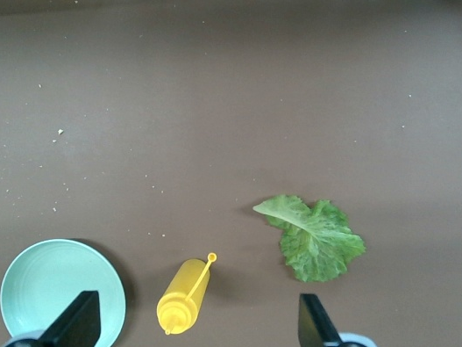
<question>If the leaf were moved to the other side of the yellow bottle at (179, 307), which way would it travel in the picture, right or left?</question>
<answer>Left.</answer>
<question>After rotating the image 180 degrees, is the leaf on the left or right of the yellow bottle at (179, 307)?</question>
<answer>Left.</answer>
